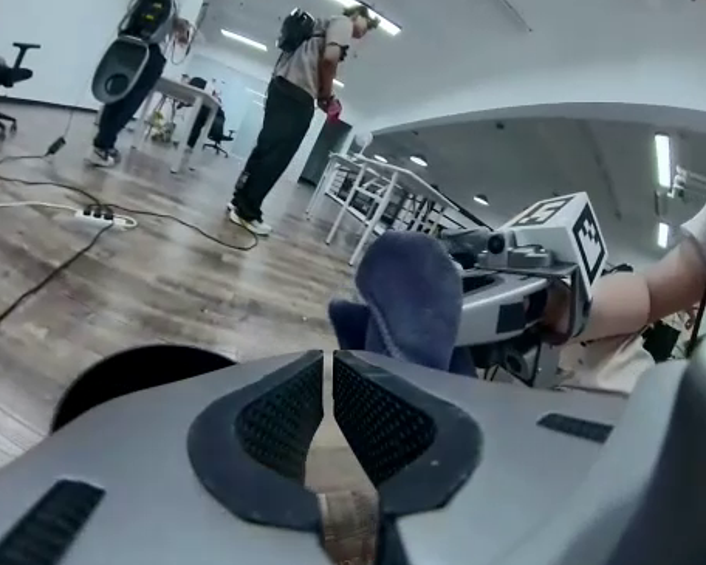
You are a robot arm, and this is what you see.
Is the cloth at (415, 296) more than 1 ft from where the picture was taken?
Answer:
no
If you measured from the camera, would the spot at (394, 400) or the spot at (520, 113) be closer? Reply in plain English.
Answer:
It's the spot at (394, 400).
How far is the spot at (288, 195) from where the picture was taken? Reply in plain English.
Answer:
I'd say 9.7 ft.
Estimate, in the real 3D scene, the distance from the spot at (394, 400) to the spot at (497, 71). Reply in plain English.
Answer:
About 11.3 ft, straight-line.
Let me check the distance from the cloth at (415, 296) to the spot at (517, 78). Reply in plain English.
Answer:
Around 10.5 ft, point to point.
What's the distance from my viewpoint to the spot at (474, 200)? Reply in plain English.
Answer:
12.6 ft or so.
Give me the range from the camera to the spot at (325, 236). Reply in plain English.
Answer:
Somewhere near 6.9 ft.
